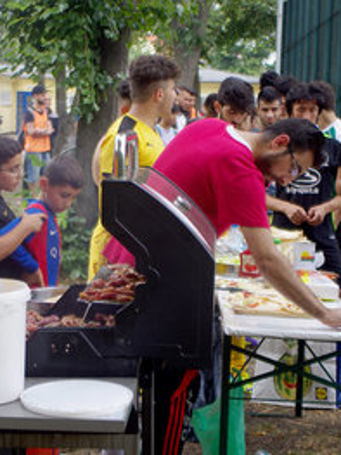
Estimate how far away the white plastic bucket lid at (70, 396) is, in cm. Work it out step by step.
Edge pixels: (20, 396), (133, 400)
Real size ≈ 32.0 cm
Size in pixels = √((133 − 20)² + (400 − 396)²) = 113 px
Focal length ≈ 780 px
Depth = focal length × real size / size in pixels = 780 × 32.0 / 113 = 220.9 cm
